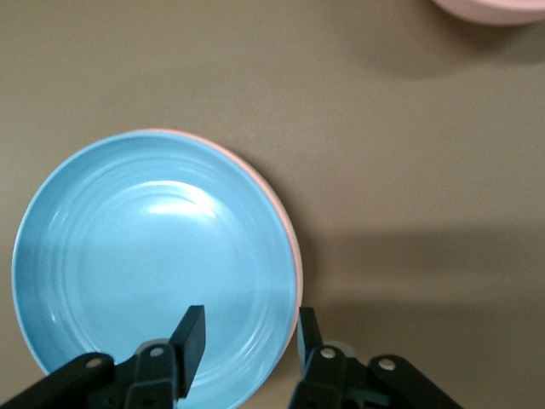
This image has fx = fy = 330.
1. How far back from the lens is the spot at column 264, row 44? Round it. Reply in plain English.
The spot at column 264, row 44 sits 0.24 meters from the camera.
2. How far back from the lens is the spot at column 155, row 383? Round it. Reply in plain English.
The spot at column 155, row 383 sits 0.10 meters from the camera.
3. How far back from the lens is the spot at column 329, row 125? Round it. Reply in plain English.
The spot at column 329, row 125 sits 0.23 meters from the camera.
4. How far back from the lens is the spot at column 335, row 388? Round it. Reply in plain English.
The spot at column 335, row 388 sits 0.09 meters from the camera.
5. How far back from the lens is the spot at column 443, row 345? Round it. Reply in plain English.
The spot at column 443, row 345 sits 0.22 meters from the camera.
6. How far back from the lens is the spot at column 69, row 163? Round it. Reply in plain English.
The spot at column 69, row 163 sits 0.23 meters from the camera.
